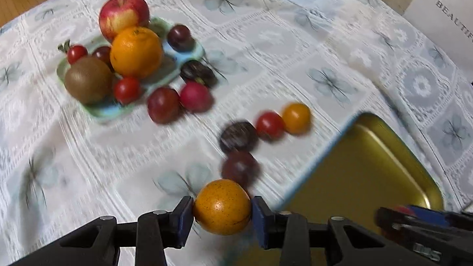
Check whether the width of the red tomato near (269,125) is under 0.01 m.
nope
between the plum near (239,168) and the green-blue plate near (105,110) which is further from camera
the green-blue plate
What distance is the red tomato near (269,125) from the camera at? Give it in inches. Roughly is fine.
10 in
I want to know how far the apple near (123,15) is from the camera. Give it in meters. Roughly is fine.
0.26 m
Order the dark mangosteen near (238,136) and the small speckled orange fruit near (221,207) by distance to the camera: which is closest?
the small speckled orange fruit
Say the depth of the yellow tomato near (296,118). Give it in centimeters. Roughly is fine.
26 cm
